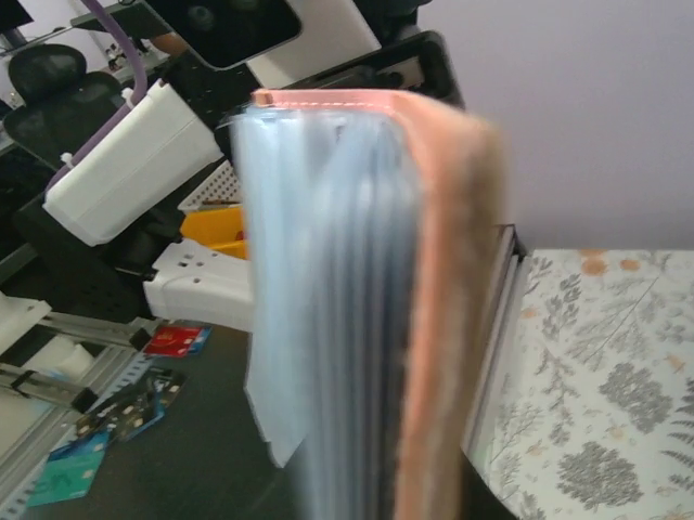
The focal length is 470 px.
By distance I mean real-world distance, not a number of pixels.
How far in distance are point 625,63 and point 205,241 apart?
667 mm

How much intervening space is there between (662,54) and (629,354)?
0.301m

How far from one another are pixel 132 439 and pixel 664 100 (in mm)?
729

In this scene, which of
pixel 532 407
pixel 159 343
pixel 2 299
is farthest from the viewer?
pixel 2 299

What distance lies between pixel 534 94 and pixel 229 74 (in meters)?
0.402

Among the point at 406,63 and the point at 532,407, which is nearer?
the point at 406,63

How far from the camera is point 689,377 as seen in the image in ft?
1.337

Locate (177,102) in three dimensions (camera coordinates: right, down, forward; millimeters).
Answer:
(-99, -92, 279)

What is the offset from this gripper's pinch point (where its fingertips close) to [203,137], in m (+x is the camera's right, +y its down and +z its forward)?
(-0.095, -0.110, 0.197)

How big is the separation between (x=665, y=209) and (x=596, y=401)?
0.893 ft

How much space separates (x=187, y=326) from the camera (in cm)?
74.0

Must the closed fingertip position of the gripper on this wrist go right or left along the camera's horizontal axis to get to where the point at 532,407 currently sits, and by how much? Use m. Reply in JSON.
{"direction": "right", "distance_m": 0.174}

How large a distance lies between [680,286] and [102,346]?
82.9 cm

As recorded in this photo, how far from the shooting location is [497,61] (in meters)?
0.518

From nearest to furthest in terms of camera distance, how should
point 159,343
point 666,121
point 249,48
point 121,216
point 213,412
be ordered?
1. point 249,48
2. point 121,216
3. point 666,121
4. point 213,412
5. point 159,343

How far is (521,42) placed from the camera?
0.494m

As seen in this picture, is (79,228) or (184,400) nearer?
(79,228)

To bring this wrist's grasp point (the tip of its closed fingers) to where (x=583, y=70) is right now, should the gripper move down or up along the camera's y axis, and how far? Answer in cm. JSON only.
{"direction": "up", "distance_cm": 23.8}

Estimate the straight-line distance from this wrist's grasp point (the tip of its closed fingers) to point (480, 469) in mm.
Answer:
374

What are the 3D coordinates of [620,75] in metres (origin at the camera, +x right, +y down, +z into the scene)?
(0.288, -0.195, 0.471)

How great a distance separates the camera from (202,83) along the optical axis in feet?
0.855

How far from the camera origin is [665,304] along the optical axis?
0.474 meters

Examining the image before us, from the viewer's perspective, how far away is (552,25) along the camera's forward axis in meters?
0.470

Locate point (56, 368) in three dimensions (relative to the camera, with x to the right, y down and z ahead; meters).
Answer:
(-0.460, 0.173, 0.762)

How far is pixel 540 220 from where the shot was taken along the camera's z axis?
62.8cm

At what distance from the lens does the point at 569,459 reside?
0.392 m

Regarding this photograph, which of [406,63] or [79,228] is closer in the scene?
[406,63]
